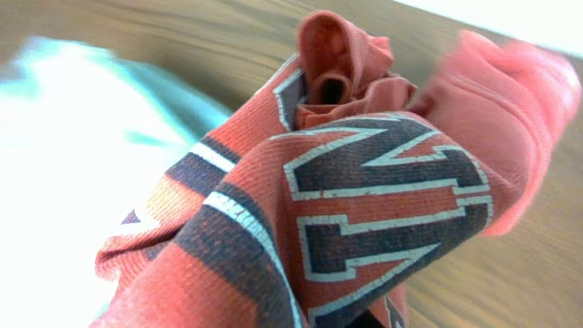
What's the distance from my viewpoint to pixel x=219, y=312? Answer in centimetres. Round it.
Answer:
5 centimetres.
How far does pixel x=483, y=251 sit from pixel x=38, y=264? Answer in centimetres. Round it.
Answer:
43 centimetres.
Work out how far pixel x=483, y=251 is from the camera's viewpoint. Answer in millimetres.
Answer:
286 millimetres.
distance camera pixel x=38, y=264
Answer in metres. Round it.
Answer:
0.29 metres.
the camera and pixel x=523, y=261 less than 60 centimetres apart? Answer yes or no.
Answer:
Yes.
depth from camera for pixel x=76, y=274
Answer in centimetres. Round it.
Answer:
28 centimetres.
